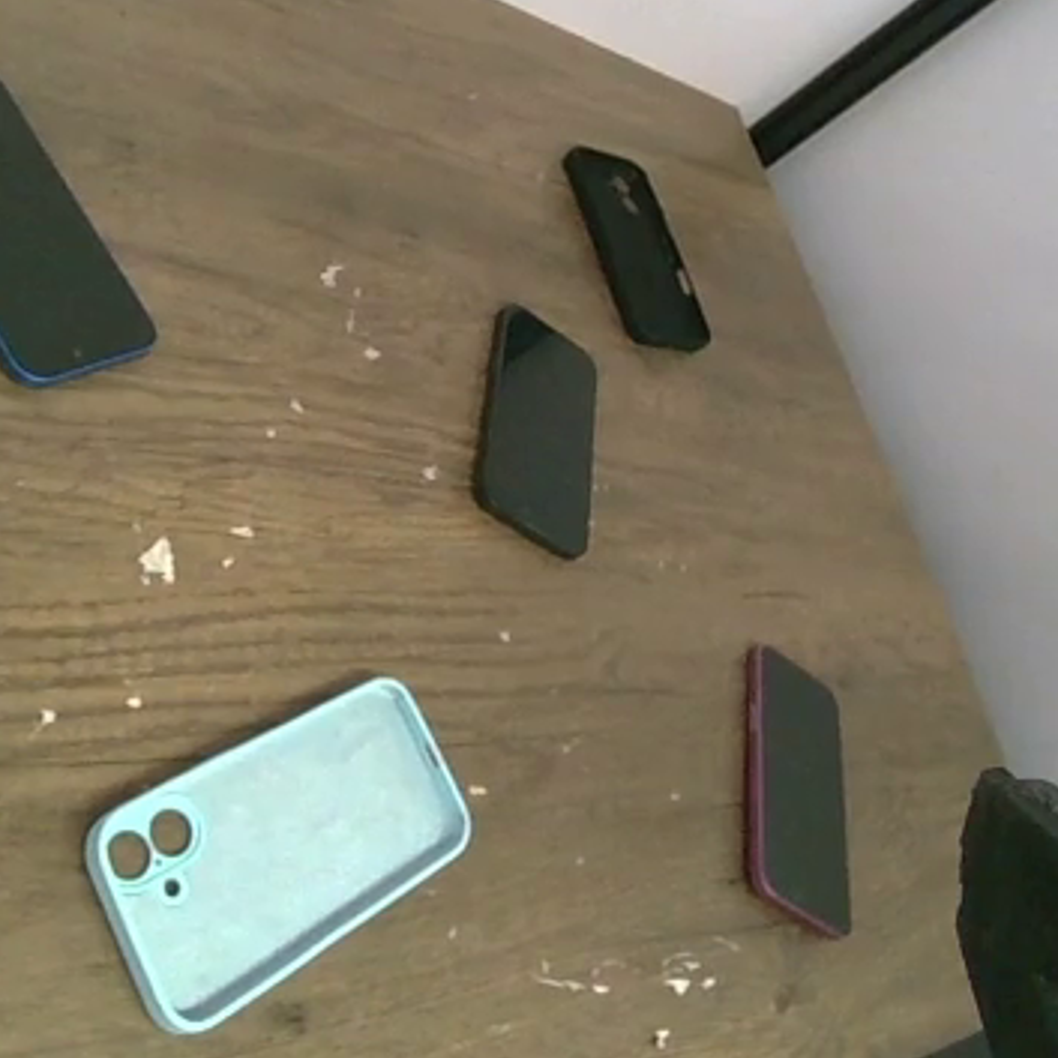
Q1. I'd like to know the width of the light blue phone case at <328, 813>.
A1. Approx. 3.0 inches.

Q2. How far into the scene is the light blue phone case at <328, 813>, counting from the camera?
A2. Approx. 17.5 inches.

